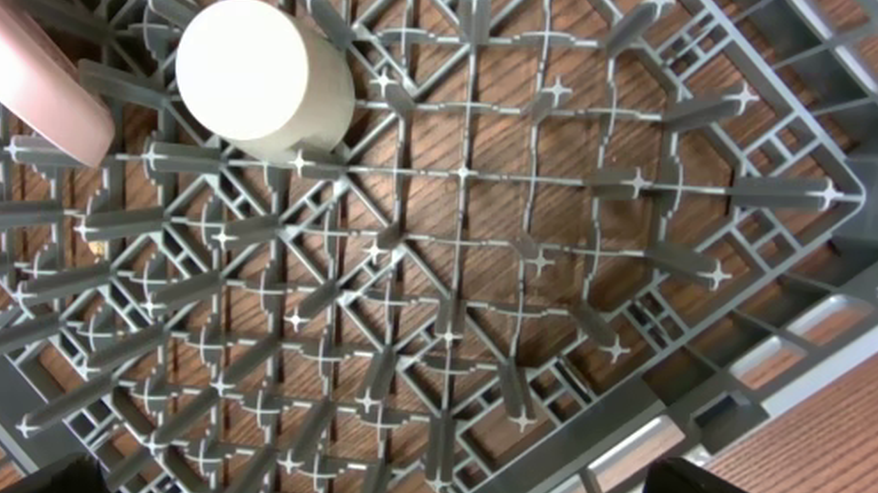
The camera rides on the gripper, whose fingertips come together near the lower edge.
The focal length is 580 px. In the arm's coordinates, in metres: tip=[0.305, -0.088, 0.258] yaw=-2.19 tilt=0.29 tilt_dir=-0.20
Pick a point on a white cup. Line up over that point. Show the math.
White cup: pixel (265, 84)
Where the gripper would land: (427, 267)
Gap right in the picture ≈ -0.065 m
Gap up in the picture ≈ 0.090 m
Picture right, in the arm's axes = (cos(yaw), sin(yaw)) = (cos(-2.19), sin(-2.19)) = (-0.580, -0.814)
Picture up, in the arm's axes = (-sin(yaw), cos(yaw)) = (0.814, -0.580)
Move = gap right × picture right + gap up × picture up = -0.065 × (-0.580, -0.814) + 0.090 × (0.814, -0.580) = (0.111, 0.001) m
Target = tip + move = (0.305, -0.088) + (0.111, 0.001) = (0.416, -0.087) m
Distance to move = √(0.111² + 0.001²) = 0.111 m
Lined up before moving (within 0.02 m)? 0.111 ≥ 0.02, so no
